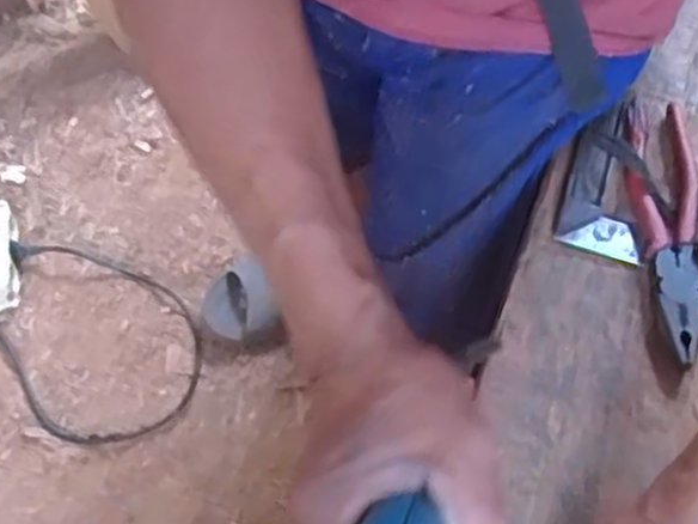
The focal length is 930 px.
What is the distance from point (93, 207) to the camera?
1354mm

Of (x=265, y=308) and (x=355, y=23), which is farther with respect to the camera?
(x=265, y=308)

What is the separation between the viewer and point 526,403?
21.11 inches

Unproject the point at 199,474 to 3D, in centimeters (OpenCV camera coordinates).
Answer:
(-18.0, 25.8, 116.0)

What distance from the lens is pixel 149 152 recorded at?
55.81 inches

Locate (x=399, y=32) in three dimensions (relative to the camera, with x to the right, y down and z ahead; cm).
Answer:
(3.5, -15.4, 62.2)

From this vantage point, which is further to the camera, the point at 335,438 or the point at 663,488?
the point at 663,488

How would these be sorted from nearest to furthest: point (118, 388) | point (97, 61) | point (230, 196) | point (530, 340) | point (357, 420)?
point (357, 420), point (230, 196), point (530, 340), point (118, 388), point (97, 61)

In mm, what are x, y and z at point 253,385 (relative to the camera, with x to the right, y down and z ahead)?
(-121, 159, 1222)

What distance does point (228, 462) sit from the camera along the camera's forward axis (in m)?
1.172

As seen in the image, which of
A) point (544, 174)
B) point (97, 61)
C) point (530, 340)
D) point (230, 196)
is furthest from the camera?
point (97, 61)

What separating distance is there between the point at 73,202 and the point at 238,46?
1009 mm

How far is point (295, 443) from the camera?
1.175 meters

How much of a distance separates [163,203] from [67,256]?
0.488 ft

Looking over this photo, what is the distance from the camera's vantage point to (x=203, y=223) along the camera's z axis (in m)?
1.345

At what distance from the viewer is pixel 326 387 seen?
39.6 centimetres

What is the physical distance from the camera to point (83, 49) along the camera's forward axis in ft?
4.988

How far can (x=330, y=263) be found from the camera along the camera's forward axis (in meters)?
0.396

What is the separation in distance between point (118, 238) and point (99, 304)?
0.105 meters

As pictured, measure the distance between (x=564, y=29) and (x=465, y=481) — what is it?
13.02 inches

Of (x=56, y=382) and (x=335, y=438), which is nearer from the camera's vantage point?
(x=335, y=438)

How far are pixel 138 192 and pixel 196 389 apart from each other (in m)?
0.323

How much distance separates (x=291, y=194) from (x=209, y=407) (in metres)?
0.846
